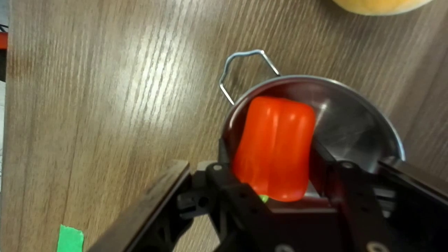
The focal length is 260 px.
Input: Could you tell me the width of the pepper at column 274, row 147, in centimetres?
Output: Just about 3.9 centimetres.
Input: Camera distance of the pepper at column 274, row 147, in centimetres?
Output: Estimated at 14.3 centimetres.
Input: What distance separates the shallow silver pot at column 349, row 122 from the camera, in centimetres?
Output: I'd say 16.8 centimetres.
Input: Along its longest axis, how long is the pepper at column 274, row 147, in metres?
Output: Probably 0.056 metres.
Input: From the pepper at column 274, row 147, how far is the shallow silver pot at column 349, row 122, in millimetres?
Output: Roughly 61 millimetres.
